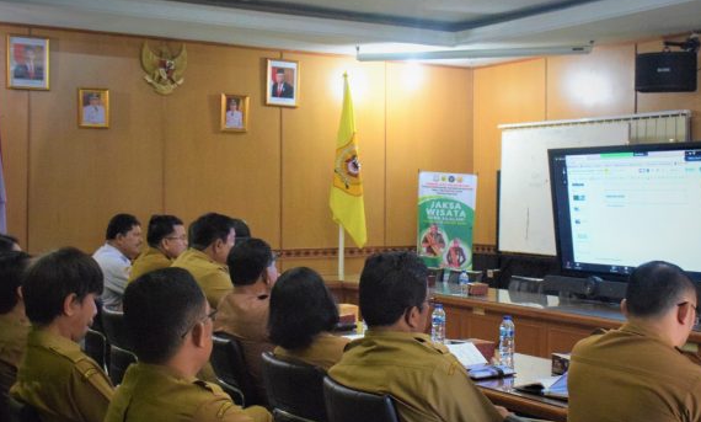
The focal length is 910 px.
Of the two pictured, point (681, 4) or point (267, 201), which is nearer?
point (681, 4)

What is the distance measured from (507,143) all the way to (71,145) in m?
3.91

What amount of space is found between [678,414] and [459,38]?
6.02 m

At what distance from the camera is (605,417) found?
91.8 inches

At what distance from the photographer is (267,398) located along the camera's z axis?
11.6 ft

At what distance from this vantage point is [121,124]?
302 inches

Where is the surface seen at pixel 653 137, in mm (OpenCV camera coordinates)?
(2441, -593, 7211)

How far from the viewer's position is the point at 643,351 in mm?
2286

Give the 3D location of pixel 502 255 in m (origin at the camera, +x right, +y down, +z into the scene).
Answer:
(1.46, 0.42, 8.69)

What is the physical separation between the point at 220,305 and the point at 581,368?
196 cm

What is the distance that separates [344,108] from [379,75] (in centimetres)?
69

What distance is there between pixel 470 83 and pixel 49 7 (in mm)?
4399

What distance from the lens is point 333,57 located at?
861 cm

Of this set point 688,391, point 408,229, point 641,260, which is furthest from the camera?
point 408,229

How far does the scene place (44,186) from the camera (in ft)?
24.2

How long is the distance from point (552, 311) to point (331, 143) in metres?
4.04

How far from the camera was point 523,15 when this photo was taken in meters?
7.24

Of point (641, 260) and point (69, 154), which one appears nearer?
point (641, 260)

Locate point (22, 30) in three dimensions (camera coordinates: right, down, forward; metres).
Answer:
(-2.59, -1.43, 7.26)

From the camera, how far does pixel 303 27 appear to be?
23.9 feet

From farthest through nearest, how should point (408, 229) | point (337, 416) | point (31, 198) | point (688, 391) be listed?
point (408, 229)
point (31, 198)
point (337, 416)
point (688, 391)

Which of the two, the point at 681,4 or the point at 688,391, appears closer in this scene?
the point at 688,391

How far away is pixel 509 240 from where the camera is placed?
854 cm
